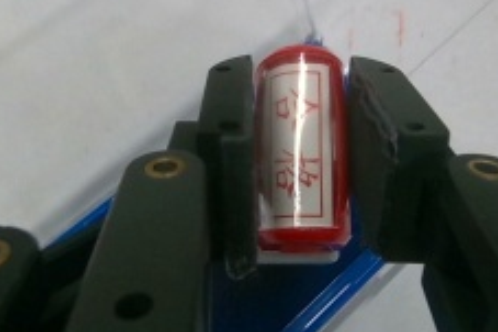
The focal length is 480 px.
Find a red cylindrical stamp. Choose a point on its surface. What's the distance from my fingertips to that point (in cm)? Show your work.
Where the fingertips would meet: pixel (288, 122), depth ≈ 10.8 cm
Red cylindrical stamp: pixel (301, 86), depth ≈ 10.6 cm
Ahead = object depth − fingertip depth = 10.6 − 10.8 = -0.2 cm
Right of the fingertips ≈ 0.3 cm
Down from the fingertips ≈ -0.8 cm
Straight-line distance = √(ahead² + right² + down²) = √((-0.2)² + 0.3² + (-0.8)²) = 0.9 cm
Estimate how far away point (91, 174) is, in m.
0.193
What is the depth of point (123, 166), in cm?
19.4
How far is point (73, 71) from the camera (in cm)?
21.0
